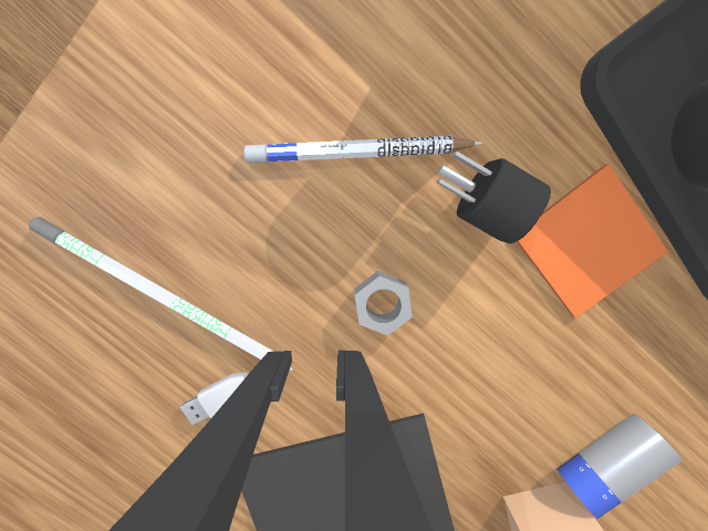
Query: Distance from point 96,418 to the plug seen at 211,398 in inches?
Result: 2.8 in.
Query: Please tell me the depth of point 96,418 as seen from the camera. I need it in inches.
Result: 8.1 in.
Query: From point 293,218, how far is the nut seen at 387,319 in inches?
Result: 2.7 in.
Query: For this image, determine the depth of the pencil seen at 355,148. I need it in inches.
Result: 6.8 in.
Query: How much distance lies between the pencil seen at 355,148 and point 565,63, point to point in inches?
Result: 4.1 in.
